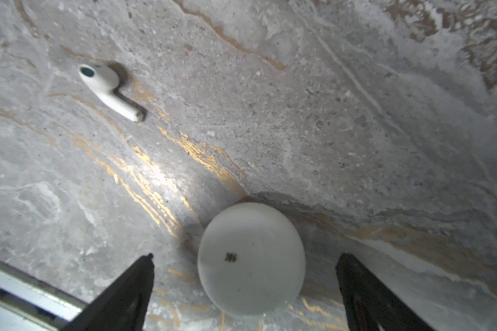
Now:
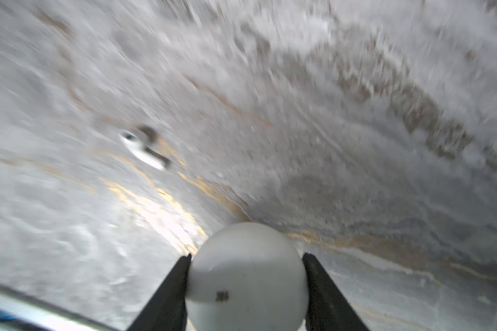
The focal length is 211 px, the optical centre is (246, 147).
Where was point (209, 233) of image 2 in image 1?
[194, 206]
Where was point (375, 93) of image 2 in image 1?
[444, 27]
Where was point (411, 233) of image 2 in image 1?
[466, 229]
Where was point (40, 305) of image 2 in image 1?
[3, 268]
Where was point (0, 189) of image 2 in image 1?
out of view
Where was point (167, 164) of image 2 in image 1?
[143, 115]
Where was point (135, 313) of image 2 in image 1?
[107, 288]
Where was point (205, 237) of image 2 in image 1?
[190, 210]
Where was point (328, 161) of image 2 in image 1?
[360, 124]
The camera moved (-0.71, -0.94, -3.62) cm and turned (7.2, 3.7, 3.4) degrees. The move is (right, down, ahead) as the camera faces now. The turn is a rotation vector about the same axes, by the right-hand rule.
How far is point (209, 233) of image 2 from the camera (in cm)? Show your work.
Match in image 1: (194, 206)
Lens distortion: small, but non-square pixels can throw off triangulation
Depth ≈ 14.1 cm
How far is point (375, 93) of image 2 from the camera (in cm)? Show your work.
Match in image 1: (444, 27)
Lens distortion: small, but non-square pixels can throw off triangulation
Depth ≈ 14.5 cm
